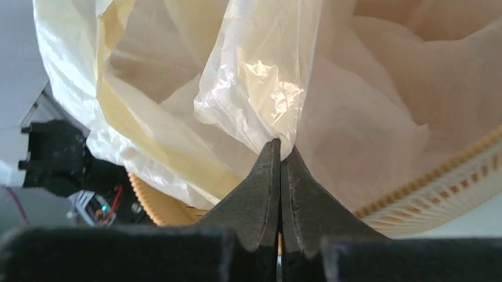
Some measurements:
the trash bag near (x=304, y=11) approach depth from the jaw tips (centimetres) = 3
